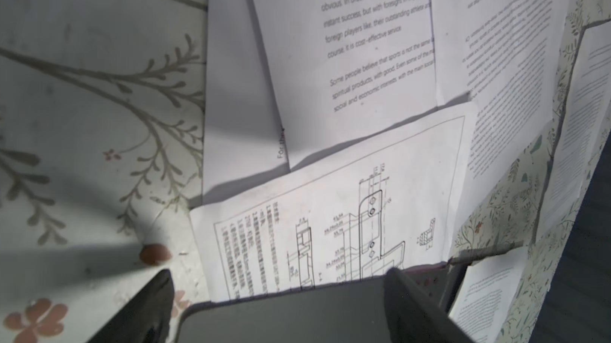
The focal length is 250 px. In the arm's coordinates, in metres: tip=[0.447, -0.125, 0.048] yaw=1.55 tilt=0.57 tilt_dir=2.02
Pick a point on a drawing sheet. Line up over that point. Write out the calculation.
Drawing sheet: at (357, 215)
Spot straight below the gripper: (243, 240)
Error right in the image ≈ 0.075 m
Error up in the image ≈ -0.007 m, after correcting for the viewing angle (in raw pixels, the point is above the landing spot)
Image right, in the arm's axes = (cos(yaw), sin(yaw)) = (cos(1.55), sin(1.55)) = (0.021, 1.000)
Image up, in the arm's axes = (-sin(yaw), cos(yaw)) = (-1.000, 0.021)
Move = error right * image right + error up * image up = 0.075 * (0.021, 1.000) + (-0.007) * (-1.000, 0.021) = (0.009, 0.075) m
New position = tip + move = (0.447, -0.125) + (0.009, 0.075) = (0.456, -0.050) m
Length of the move = sqrt(0.009^2 + 0.075^2) = 0.076 m
Lined up already (within 0.02 m)? 0.076 >= 0.02, so no
